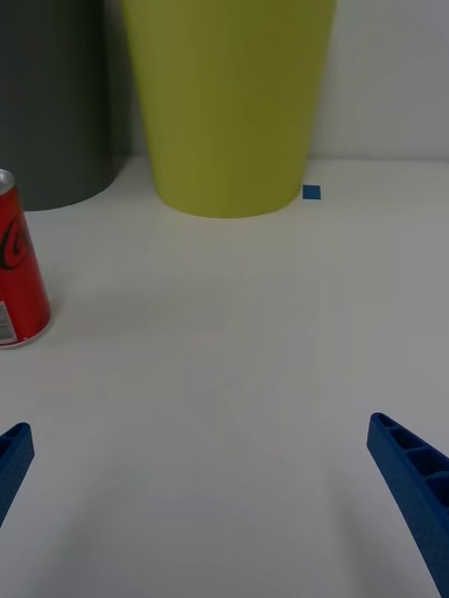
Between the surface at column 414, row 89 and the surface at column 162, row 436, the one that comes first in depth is the surface at column 162, row 436.
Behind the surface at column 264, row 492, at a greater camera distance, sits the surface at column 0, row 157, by 21.1 cm.
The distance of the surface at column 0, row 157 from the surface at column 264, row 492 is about 38.6 cm.
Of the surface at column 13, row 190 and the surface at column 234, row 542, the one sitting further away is the surface at column 13, row 190.
